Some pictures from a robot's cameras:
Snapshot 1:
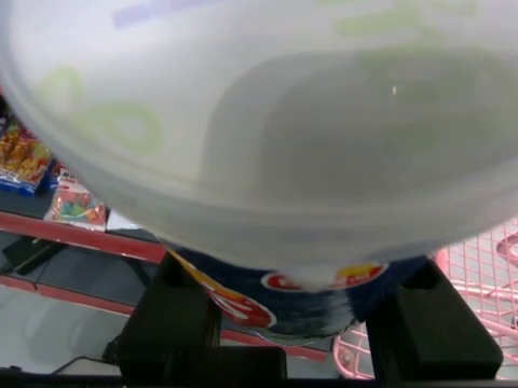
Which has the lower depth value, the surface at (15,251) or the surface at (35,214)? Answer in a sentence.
In the depth comparison of the surface at (15,251) and the surface at (35,214), the closer one is the surface at (35,214).
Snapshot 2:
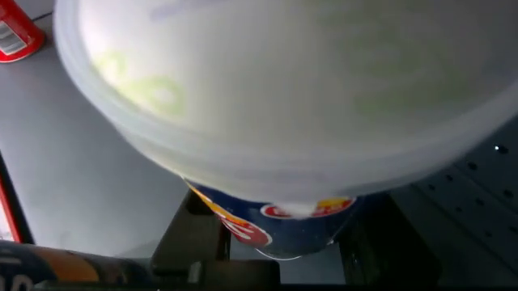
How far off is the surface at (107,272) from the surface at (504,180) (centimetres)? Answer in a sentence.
From the surface at (504,180) to the surface at (107,272) it is 24.9 centimeters.
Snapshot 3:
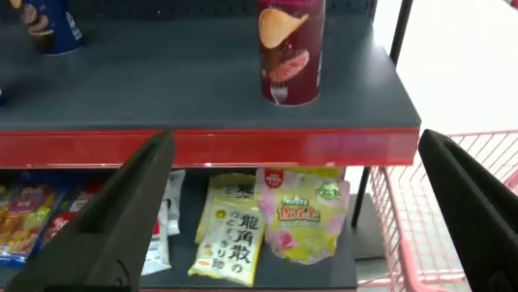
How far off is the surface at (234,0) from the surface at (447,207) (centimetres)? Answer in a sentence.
Going straight from the surface at (447,207) to the surface at (234,0) covers 51.3 centimeters.
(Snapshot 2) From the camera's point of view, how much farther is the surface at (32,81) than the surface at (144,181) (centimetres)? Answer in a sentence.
With the surface at (144,181) set to zero depth, the surface at (32,81) sits at 6.1 centimeters.
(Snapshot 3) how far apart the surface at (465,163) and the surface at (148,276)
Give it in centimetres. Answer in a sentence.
The straight-line distance between the surface at (465,163) and the surface at (148,276) is 66.5 centimeters.
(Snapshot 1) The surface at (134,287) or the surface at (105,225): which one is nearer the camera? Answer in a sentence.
The nearer to the camera, of the surface at (134,287) and the surface at (105,225), is the surface at (105,225).
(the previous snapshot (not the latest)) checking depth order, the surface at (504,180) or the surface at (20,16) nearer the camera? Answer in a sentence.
In the comparison between the surface at (504,180) and the surface at (20,16), the closer to the camera is the surface at (504,180).
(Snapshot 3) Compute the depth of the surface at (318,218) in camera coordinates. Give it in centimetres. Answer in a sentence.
The surface at (318,218) has a depth from the camera of 56.8 centimeters.
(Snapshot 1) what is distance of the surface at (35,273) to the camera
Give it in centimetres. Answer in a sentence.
By my estimate, the surface at (35,273) is 105.1 centimeters from the camera.
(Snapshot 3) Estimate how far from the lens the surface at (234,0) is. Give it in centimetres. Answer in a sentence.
The camera sees the surface at (234,0) at a depth of 53.2 centimeters.
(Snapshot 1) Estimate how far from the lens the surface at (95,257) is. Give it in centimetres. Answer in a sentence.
The camera sees the surface at (95,257) at a depth of 106.9 centimeters.
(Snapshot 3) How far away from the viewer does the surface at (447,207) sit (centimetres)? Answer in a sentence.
Seen from the camera, the surface at (447,207) lies at a depth of 10.3 centimeters.
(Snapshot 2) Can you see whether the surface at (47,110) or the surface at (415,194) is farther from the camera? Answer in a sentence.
Of the surface at (47,110) and the surface at (415,194), the one farther from the camera is the surface at (47,110).
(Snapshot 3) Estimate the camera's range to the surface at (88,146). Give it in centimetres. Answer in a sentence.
The camera depth at the surface at (88,146) is 33.6 centimeters.
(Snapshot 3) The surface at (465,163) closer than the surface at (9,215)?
Yes
